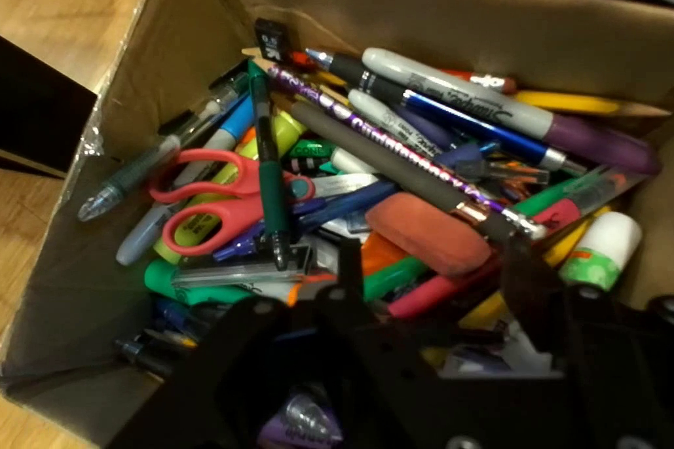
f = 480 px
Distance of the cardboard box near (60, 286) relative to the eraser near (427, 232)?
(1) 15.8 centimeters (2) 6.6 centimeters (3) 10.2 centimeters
(1)

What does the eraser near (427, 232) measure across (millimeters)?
22 millimeters

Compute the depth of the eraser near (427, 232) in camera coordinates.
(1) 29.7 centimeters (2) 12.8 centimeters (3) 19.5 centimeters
(3)

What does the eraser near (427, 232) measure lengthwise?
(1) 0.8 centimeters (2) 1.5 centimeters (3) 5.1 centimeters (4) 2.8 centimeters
(3)

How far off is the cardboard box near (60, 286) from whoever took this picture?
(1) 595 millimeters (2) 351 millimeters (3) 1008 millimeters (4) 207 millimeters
(4)

